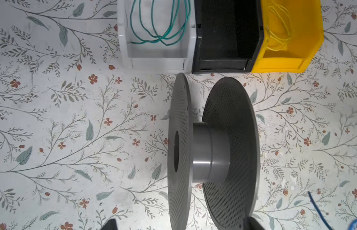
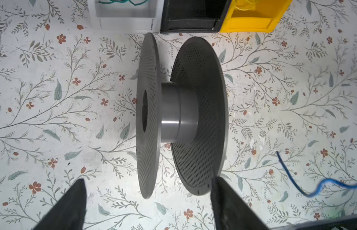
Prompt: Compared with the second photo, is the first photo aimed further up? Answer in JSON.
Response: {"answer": "yes"}

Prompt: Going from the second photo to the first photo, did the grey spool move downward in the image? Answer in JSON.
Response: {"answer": "yes"}

